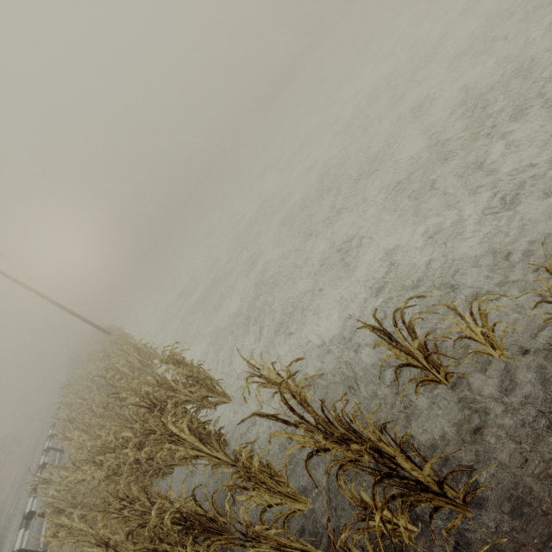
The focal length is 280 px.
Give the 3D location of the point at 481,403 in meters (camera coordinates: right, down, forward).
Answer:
(2.29, 1.41, 3.07)

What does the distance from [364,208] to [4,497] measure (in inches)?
1250

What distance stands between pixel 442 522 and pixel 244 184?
26.0 metres

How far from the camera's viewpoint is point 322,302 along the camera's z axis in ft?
20.7

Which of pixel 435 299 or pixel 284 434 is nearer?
pixel 284 434

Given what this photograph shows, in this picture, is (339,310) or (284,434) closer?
(284,434)

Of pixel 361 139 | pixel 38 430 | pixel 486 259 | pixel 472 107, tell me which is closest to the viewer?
pixel 486 259

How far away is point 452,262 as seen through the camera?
4414mm

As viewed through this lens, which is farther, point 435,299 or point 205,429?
point 205,429

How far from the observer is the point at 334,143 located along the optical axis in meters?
12.4

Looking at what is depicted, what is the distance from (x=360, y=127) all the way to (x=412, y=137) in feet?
13.5

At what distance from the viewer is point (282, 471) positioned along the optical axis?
4.46m

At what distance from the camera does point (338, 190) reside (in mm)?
9156

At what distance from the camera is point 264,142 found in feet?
105

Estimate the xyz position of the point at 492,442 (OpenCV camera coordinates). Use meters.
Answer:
(2.20, 1.70, 2.81)

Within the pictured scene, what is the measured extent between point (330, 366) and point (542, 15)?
937 cm

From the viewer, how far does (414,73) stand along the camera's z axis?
1013cm

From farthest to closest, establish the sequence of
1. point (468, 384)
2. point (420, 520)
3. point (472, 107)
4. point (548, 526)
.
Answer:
point (472, 107), point (468, 384), point (420, 520), point (548, 526)

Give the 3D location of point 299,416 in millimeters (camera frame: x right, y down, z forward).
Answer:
(262, 1549, 3051)

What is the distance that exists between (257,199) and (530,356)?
52.1 ft

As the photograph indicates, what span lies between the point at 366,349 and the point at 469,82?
7.47 metres

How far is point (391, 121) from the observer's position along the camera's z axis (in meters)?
9.24
